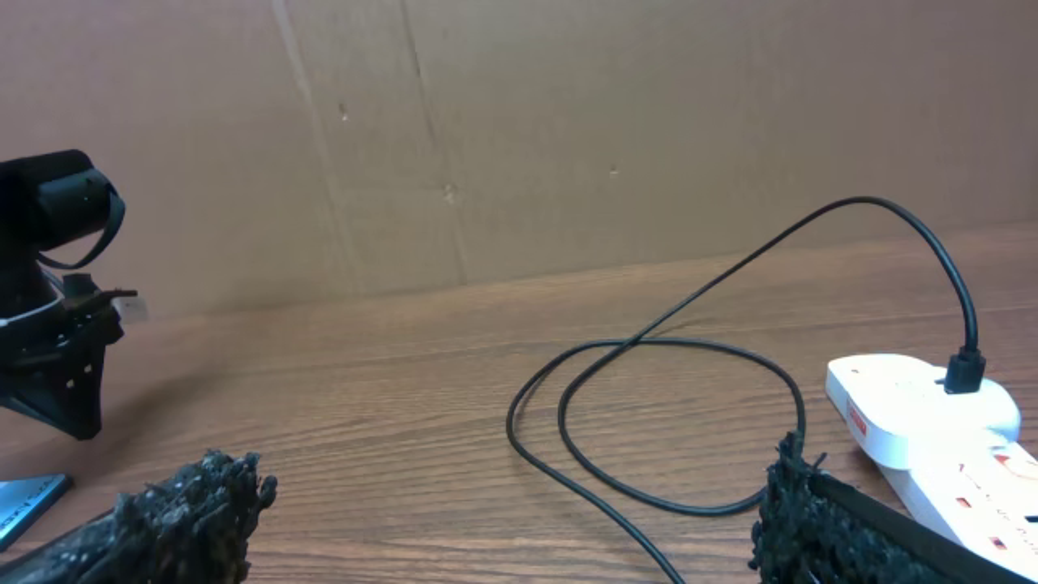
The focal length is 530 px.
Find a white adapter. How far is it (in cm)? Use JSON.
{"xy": [935, 437], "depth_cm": 26.4}
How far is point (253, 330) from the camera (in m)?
0.660
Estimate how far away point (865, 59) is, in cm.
51.4
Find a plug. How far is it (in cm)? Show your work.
Position in the image: (964, 378)
Endpoints: (960, 393), (971, 349)
Apparent size = √((971 - 960)² + (393 - 349)²) = 45 px
Physical size ≈ 2.4 cm
Depth = focal length · physical size / apparent size = 530 · 2.4 / 45 = 28.3 cm
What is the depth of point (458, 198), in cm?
62.5
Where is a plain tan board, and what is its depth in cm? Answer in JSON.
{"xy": [657, 124], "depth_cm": 56.3}
